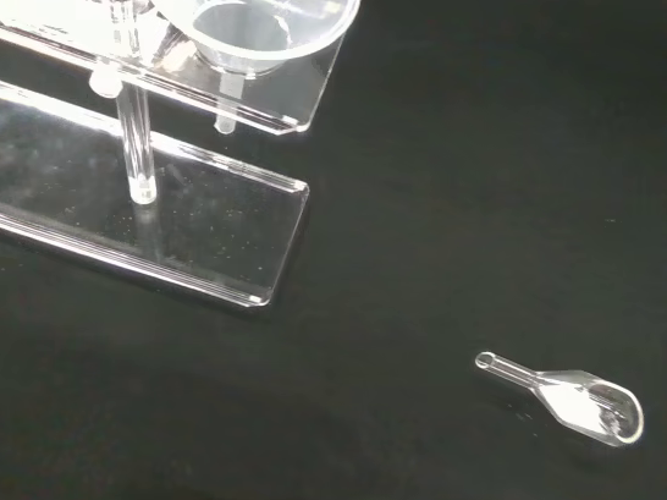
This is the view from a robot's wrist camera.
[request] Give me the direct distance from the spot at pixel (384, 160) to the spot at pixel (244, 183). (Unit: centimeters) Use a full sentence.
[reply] As the crow flies, the spot at pixel (384, 160) to the spot at pixel (244, 183) is 10.2 centimeters.
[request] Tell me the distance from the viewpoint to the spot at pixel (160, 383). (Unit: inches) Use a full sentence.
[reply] From where the picture was taken, the spot at pixel (160, 383) is about 17.2 inches away.
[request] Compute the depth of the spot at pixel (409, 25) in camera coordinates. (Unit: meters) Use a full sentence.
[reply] From where the picture was taken, the spot at pixel (409, 25) is about 0.599 meters away.
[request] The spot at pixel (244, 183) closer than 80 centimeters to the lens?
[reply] Yes.
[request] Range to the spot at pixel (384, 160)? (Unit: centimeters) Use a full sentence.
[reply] The range from the camera to the spot at pixel (384, 160) is 53.4 centimeters.
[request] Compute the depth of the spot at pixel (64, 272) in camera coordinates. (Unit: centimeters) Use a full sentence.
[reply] The z-distance from the camera to the spot at pixel (64, 272) is 45.9 centimeters.
